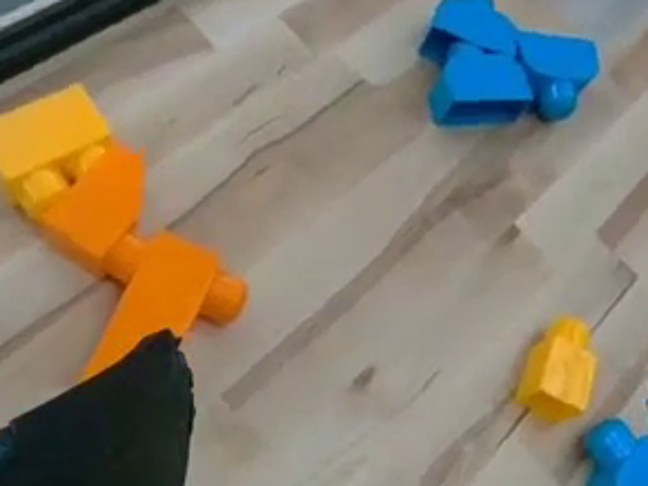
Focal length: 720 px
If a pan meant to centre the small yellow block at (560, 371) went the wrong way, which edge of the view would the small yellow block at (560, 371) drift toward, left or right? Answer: Right.
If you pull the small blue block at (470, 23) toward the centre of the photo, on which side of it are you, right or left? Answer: Left.
